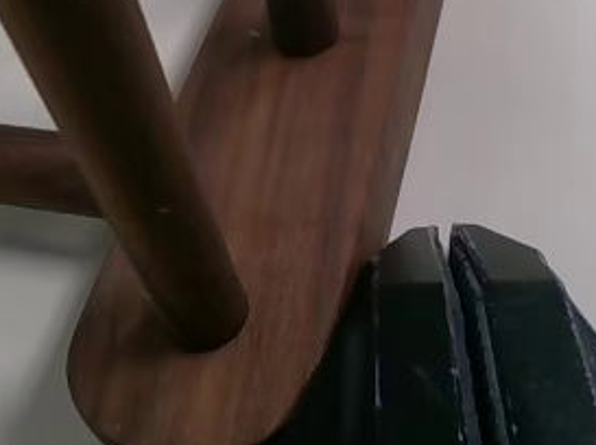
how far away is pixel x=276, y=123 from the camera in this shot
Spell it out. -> Ten centimetres
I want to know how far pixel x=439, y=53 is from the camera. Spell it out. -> Thirteen centimetres
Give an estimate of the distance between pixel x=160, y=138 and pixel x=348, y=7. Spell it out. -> Five centimetres
